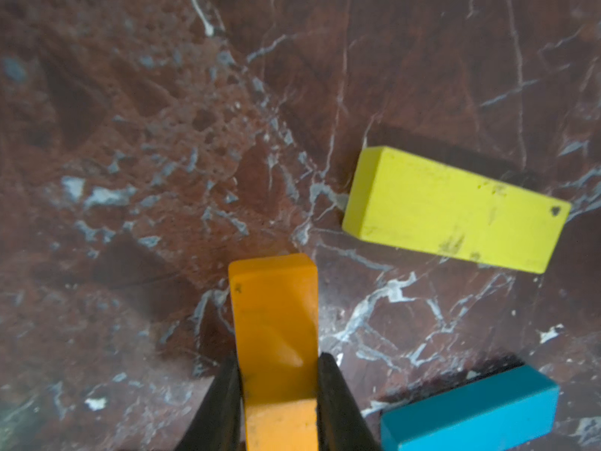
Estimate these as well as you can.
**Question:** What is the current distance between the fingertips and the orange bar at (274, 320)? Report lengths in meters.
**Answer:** 0.024 meters.

